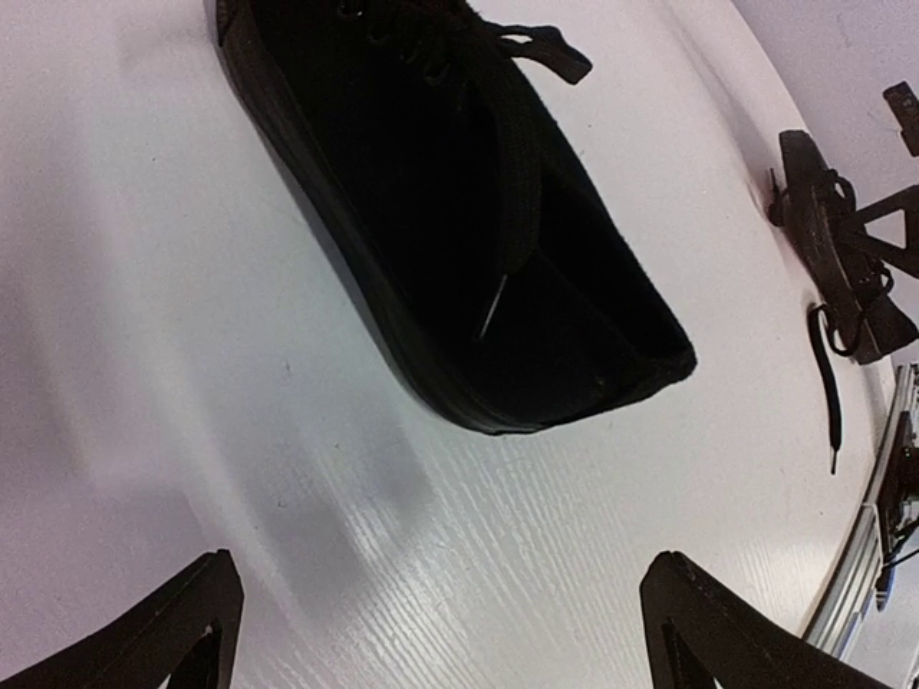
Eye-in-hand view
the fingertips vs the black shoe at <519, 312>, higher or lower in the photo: Lower.
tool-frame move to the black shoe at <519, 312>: Right: 2 centimetres, up: 4 centimetres, forward: 5 centimetres.
